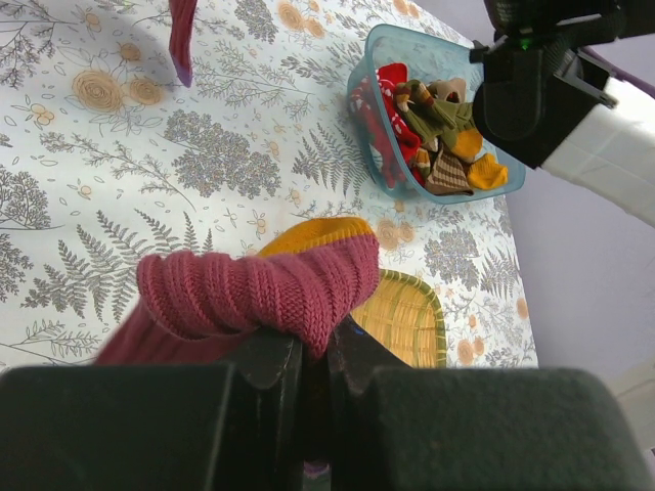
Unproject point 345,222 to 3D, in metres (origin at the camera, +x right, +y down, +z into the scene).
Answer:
(0.010, -0.010, 0.148)

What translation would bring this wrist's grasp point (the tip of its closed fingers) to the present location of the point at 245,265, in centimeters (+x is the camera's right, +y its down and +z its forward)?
(-1.8, -1.4, -4.5)

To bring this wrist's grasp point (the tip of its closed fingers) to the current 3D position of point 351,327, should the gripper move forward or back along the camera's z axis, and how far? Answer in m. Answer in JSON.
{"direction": "back", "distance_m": 0.048}

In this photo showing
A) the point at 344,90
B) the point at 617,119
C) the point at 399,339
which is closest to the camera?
the point at 617,119

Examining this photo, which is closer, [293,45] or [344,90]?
[293,45]

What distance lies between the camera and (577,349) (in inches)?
28.15

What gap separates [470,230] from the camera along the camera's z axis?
0.682 meters

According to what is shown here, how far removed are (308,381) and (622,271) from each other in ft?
2.534

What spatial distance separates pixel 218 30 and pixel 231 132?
0.407 ft

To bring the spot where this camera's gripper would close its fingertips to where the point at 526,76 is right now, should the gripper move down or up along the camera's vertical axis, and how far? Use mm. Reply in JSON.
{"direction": "up", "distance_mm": 121}

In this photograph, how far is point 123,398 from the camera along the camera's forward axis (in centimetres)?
3.3

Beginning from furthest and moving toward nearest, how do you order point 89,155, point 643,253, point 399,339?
1. point 643,253
2. point 399,339
3. point 89,155

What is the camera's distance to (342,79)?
0.558 meters

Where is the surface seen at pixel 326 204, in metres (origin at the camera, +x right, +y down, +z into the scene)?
(0.009, -0.055, 0.487)

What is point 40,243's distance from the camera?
11.62 inches

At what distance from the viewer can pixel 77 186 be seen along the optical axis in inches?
12.57

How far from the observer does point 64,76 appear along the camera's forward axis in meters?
0.332

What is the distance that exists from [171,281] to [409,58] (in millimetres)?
627

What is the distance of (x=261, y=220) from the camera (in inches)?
16.64

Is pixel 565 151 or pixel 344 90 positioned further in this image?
pixel 344 90

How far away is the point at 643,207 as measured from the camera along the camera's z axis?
0.258m

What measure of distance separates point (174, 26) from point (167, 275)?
0.315 metres

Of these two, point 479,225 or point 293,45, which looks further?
point 479,225

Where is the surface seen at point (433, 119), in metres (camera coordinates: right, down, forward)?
(0.147, -0.168, 0.517)

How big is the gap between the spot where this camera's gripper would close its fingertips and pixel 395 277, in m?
0.348

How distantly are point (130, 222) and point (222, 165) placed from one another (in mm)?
112

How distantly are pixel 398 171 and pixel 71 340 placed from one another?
0.368m
